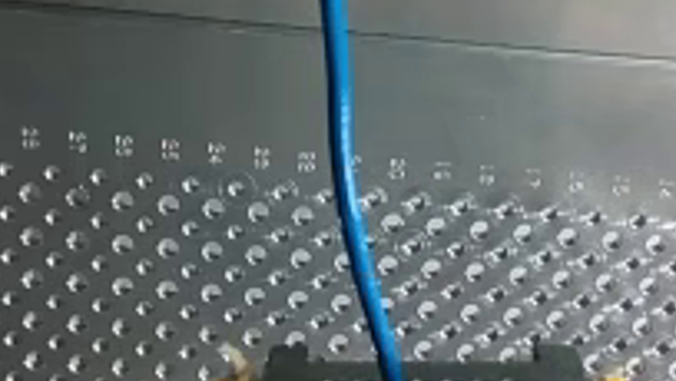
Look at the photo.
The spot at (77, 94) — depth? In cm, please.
Roughly 44.3 centimetres from the viewpoint.
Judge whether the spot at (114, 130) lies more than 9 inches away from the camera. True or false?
True
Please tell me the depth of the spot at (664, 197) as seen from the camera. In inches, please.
I'd estimate 17.2 inches.
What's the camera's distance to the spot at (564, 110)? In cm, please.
43.1 centimetres or so.
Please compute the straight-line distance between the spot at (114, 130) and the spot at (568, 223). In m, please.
0.204 metres
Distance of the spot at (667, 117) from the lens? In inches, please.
It's about 16.9 inches away.
